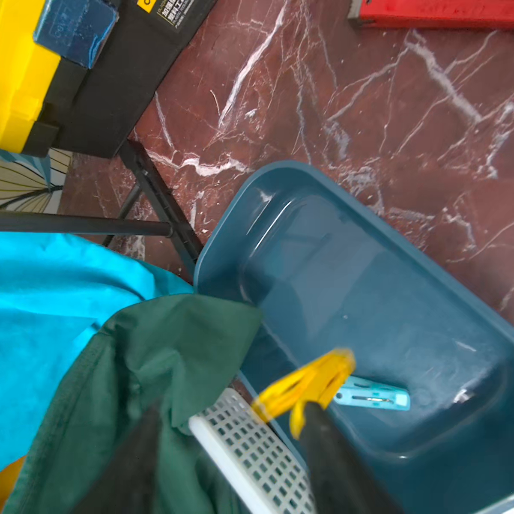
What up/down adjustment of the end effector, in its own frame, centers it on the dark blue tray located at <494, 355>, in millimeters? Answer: Move 58 mm down.
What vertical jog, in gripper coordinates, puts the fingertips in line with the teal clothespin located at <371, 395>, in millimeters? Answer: You'd move 113 mm down.
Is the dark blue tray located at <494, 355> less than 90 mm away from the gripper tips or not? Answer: No
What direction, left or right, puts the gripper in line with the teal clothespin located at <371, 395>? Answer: The teal clothespin located at <371, 395>? right.
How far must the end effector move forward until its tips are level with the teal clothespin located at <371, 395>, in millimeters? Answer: Approx. 99 mm.
